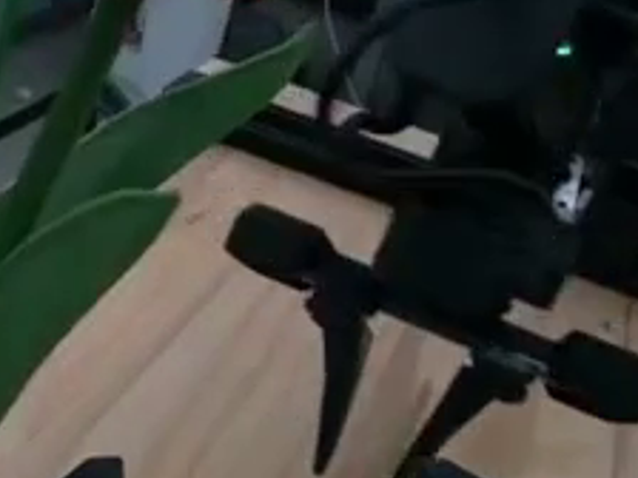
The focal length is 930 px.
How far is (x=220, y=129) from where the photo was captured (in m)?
0.15

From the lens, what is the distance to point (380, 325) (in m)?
0.61

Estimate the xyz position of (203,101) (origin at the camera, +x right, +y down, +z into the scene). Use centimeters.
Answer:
(-1.9, -2.2, 15.0)

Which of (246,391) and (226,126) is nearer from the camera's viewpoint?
(226,126)

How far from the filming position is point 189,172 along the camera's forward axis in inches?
28.70

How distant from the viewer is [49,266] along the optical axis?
0.351ft

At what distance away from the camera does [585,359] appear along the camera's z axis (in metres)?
0.38

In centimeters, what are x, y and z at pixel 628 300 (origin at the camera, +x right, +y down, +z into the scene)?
(23.1, 4.8, 73.6)

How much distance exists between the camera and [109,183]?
0.493 feet

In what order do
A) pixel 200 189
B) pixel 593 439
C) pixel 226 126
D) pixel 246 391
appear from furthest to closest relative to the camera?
pixel 200 189
pixel 593 439
pixel 246 391
pixel 226 126

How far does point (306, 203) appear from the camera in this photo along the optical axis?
73.5cm

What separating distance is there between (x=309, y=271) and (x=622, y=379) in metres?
0.13

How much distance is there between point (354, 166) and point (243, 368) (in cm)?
29.7

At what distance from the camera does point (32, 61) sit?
3.14 m

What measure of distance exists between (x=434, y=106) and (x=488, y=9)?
3.8 cm

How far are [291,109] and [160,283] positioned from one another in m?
0.31

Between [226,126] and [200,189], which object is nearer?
[226,126]

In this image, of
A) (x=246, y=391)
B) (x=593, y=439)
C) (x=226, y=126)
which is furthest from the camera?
(x=593, y=439)

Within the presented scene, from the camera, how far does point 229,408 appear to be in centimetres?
49.7

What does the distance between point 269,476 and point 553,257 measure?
0.597 feet

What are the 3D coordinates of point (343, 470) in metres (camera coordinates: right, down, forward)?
(0.012, 0.121, 0.479)

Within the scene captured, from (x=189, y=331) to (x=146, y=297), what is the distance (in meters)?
0.04
